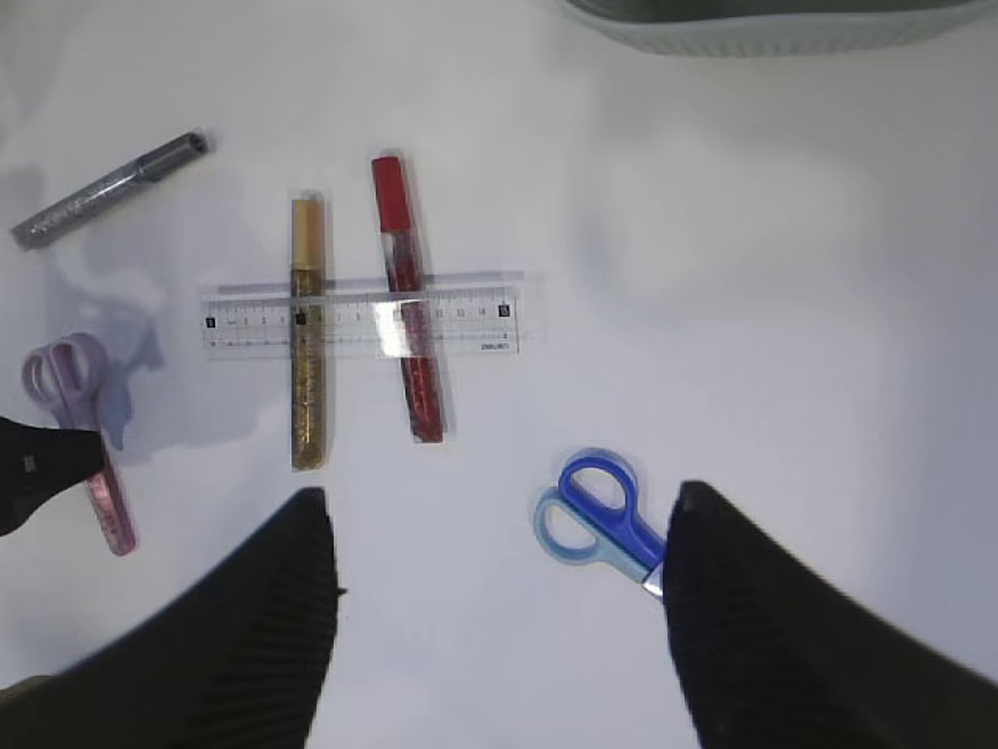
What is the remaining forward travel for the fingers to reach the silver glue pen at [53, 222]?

The silver glue pen at [53, 222] is 301 mm ahead.

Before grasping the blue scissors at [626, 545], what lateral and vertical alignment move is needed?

Needs 59 mm right and 141 mm down to point at the blue scissors at [626, 545].

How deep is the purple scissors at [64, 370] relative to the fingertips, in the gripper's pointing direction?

Around 287 mm to go.

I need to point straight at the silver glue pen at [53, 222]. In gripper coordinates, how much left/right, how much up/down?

The sideways and vertical offset from the gripper's axis to the silver glue pen at [53, 222] is 225 mm left and 35 mm down.

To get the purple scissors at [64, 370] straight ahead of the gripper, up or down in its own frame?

In the end effector's frame, the vertical direction toward the purple scissors at [64, 370] is down.

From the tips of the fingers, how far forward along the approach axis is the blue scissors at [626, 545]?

Estimated 163 mm.

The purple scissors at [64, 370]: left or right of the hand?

The answer is left.

